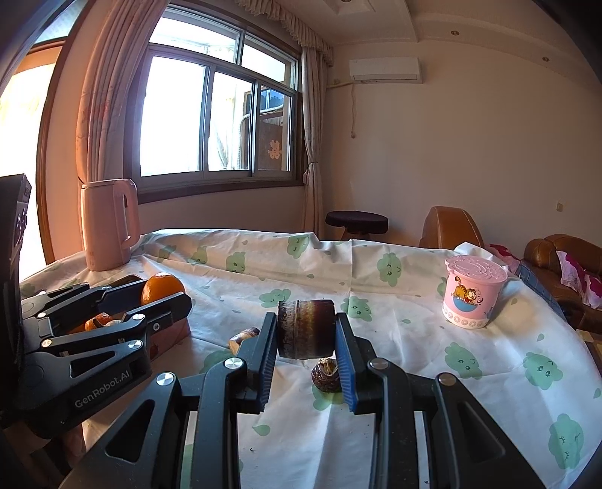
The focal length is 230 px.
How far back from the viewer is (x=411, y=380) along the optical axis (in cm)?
6.9

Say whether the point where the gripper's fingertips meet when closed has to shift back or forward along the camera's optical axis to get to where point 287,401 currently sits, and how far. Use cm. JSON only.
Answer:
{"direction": "forward", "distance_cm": 4.4}

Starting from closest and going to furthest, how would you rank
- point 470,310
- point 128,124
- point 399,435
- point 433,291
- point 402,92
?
point 399,435 → point 470,310 → point 433,291 → point 128,124 → point 402,92

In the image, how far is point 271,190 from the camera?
1965 millimetres

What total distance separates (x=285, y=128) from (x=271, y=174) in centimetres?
59.0

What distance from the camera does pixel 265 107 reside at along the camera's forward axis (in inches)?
72.05

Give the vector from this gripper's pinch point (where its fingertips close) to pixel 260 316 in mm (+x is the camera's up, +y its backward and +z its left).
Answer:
(-39, -165, 58)

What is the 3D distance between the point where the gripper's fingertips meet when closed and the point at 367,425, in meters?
0.111

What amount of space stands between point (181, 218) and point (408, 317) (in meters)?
1.391

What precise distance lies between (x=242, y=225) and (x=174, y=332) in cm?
160.7

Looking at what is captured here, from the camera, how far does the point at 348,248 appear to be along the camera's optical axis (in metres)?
0.418

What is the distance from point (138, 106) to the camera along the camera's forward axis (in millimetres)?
823

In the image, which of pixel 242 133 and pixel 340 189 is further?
pixel 340 189

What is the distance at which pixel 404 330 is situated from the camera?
27.0 cm

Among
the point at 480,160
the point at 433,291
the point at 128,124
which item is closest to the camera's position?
the point at 433,291

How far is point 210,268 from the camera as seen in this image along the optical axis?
417mm

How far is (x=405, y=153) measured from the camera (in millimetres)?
2019

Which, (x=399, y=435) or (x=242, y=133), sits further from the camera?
(x=242, y=133)

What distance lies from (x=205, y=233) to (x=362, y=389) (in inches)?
19.35

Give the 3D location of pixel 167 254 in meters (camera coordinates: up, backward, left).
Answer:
(0.010, -0.453, 0.303)

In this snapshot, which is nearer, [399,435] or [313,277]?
[399,435]

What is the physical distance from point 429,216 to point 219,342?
1.681m

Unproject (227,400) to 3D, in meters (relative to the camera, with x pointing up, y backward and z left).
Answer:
(-0.044, -0.059, 0.023)

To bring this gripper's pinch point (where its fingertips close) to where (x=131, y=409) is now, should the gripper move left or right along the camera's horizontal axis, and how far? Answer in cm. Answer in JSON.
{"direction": "left", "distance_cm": 5.6}

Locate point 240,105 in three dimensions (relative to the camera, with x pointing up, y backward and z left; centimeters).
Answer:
(129.5, -158.0, 53.1)

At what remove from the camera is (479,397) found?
0.149 metres

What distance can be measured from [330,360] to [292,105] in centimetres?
249.2
